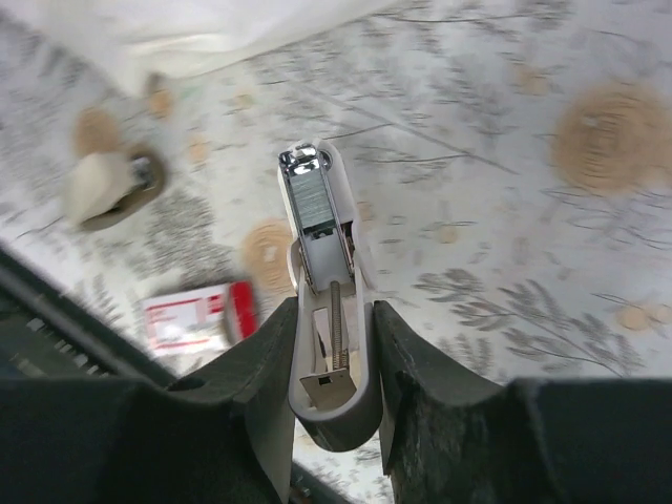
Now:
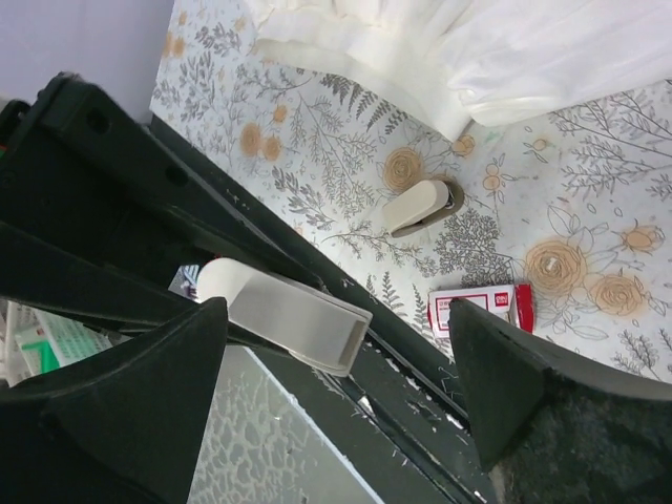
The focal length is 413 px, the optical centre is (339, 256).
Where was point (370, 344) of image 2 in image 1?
[95, 368]
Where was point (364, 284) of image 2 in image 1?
[77, 292]
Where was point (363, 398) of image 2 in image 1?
hidden
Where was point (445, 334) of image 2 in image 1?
[165, 351]
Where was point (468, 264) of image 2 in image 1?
[185, 259]
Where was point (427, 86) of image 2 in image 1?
[90, 17]
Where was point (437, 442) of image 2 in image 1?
hidden
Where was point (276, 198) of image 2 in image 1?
out of view
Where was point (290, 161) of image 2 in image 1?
out of view
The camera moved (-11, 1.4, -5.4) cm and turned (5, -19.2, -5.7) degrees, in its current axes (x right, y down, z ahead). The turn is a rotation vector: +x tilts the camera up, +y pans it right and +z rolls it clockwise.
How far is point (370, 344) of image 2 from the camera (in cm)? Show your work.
Match in image 1: (95, 368)
Lens distortion: small
Without the rotation = (95, 368) rotated by (-5, 19.2, 5.7) degrees = (242, 375)
Disparity in x = 242 - 370 = -128 px
Pixels from centre = 242 - 339 = -97 px
Depth = (focal length × move right - pixels from centre × move ahead) / disparity = (413 × (-11) - (-97) × (-5.4)) / (-128) = (-4543 - 523.8) / (-128) = -5066.8 / (-128) = 39.6 cm
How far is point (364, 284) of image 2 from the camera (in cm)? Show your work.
Match in image 1: (77, 292)
Lens distortion: small
Without the rotation = (77, 292) rotated by (-5, 19.2, 5.7) degrees = (237, 305)
Disparity in x = 237 - 364 = -127 px
Pixels from centre = 237 - 339 = -102 px
Depth = (focal length × move right - pixels from centre × move ahead) / disparity = (413 × (-11) - (-102) × (-5.4)) / (-127) = (-4543 - 550.8) / (-127) = -5093.8 / (-127) = 40.1 cm
